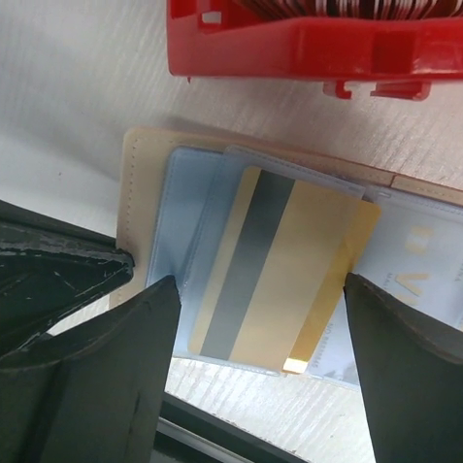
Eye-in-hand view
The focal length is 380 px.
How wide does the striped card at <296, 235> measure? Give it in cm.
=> 5.7 cm
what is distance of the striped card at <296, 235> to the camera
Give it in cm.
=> 14.9 cm
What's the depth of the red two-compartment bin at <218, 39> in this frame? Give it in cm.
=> 9.2 cm
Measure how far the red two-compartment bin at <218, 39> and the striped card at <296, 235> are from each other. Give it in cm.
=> 7.9 cm
